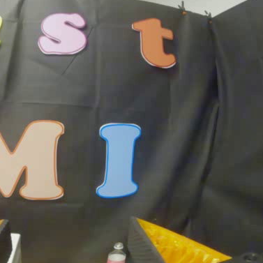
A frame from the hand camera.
the spot at pixel (219,7) distance from lens (centimeters) ... 105.7
depth to the spot at pixel (74,129) (centimeters) ... 78.0
the spot at pixel (244,220) depth (centimeters) ... 73.5
the spot at pixel (238,70) → the spot at pixel (74,80) length (centimeters) ... 72.8
camera range to the spot at pixel (74,80) (centimeters) ... 80.1
the spot at pixel (162,67)–the spot at pixel (74,129) distance (centimeters) ... 49.5
dist the spot at pixel (244,220) to the spot at pixel (148,186) (centimeters) ... 44.0
the spot at pixel (148,186) depth value (centimeters) ... 86.6
